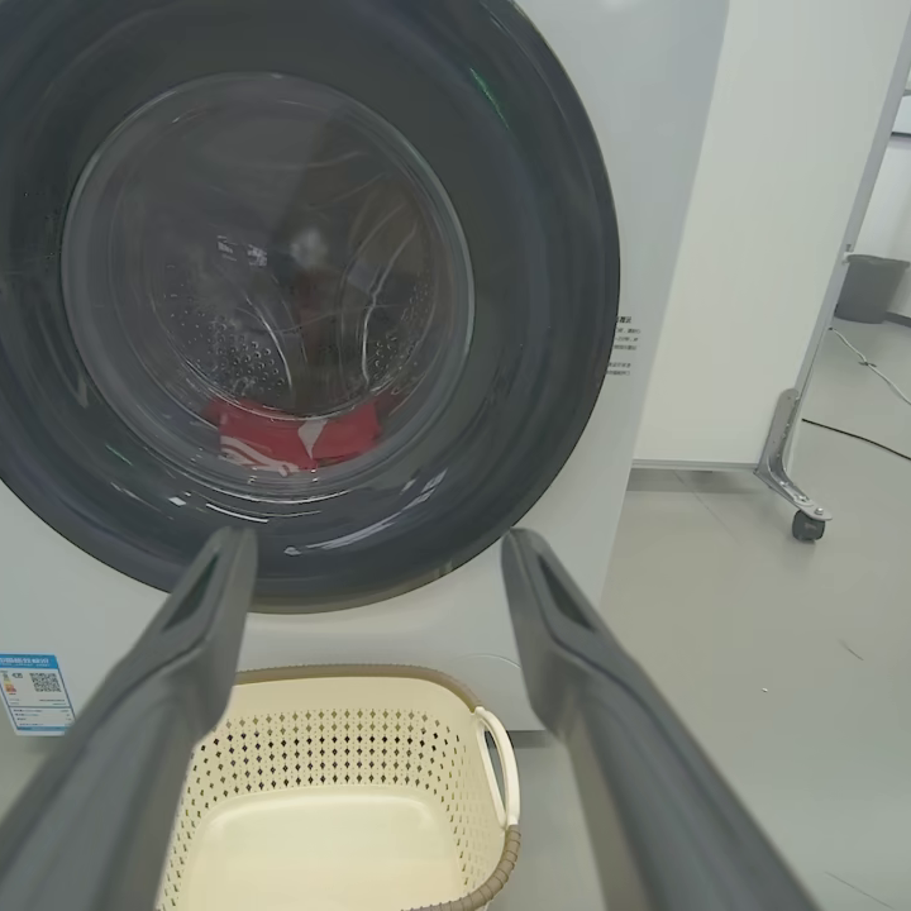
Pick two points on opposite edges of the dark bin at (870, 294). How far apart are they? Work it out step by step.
Real size ≈ 26.8 cm
Edges: (864, 321), (879, 257)
Size in the image = sqrt((879 - 864)^2 + (321 - 257)^2) = 66 px
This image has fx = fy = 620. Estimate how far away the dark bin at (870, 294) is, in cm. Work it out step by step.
Distance = focal length * real size / size in the image = 620 * 26.8 / 66 = 251.8 cm
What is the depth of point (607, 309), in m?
0.395
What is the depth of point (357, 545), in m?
0.481
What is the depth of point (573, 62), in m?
0.368
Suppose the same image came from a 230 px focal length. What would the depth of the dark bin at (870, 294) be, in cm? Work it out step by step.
Distance = focal length * real size / size in the image = 230 * 26.8 / 66 = 93.4 cm
